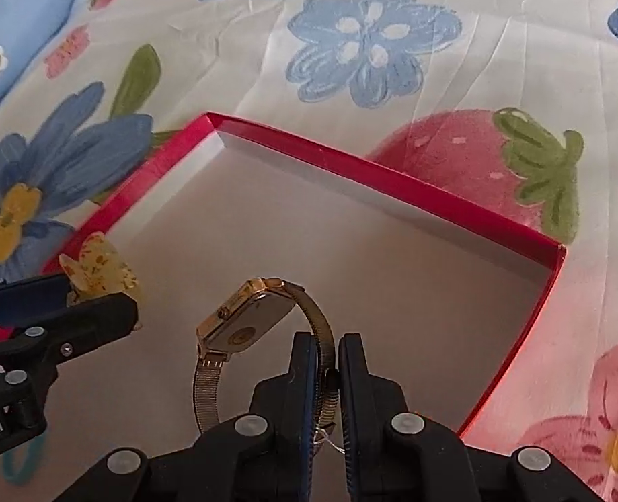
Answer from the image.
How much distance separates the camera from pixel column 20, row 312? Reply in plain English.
From the lens, pixel column 20, row 312 is about 0.15 meters away.
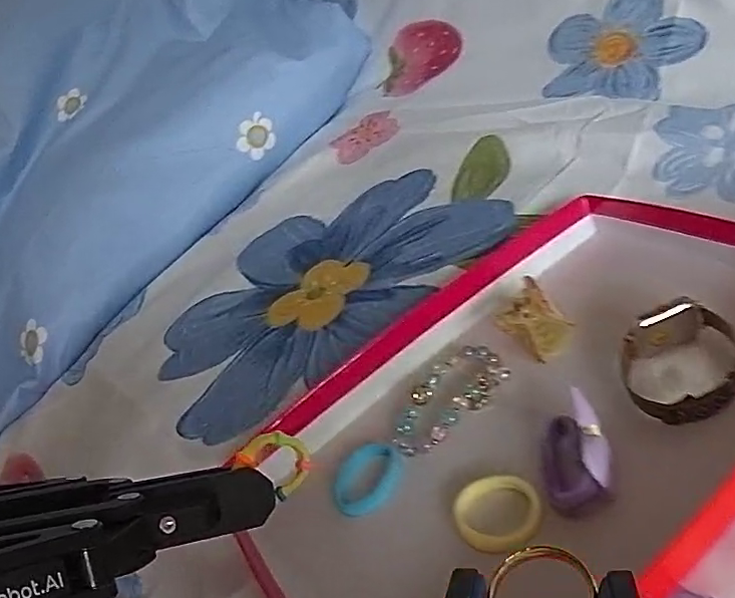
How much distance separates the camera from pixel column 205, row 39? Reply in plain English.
From the lens, pixel column 205, row 39 is about 0.76 meters away.
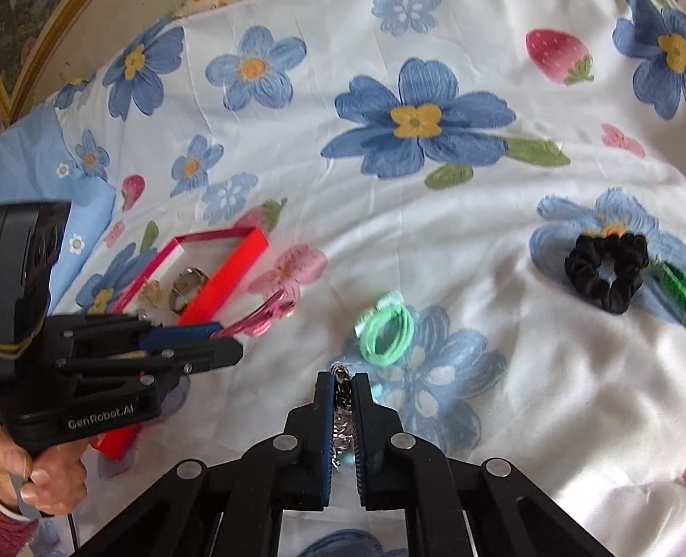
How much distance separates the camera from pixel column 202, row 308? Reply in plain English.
From the lens, pixel column 202, row 308 is about 0.28 meters away.
